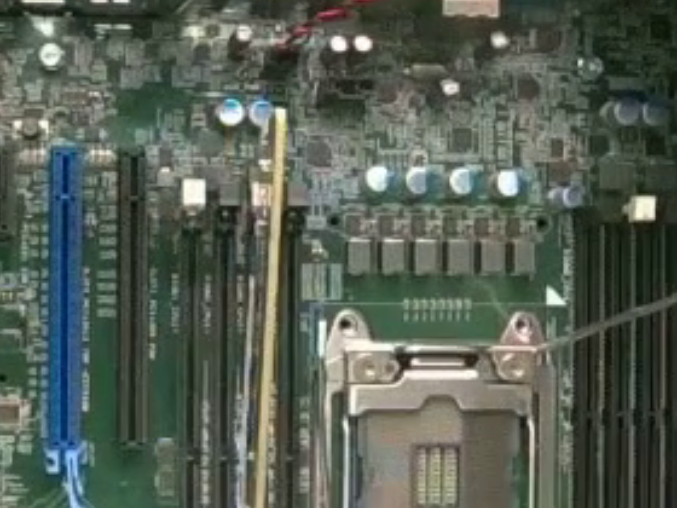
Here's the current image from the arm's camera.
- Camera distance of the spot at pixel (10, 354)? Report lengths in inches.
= 11.1
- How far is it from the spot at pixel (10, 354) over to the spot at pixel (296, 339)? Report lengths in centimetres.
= 8.9
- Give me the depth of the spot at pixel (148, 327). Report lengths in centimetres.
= 29.1
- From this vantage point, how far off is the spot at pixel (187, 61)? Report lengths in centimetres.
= 29.6
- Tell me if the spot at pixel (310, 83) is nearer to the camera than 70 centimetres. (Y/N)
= Y
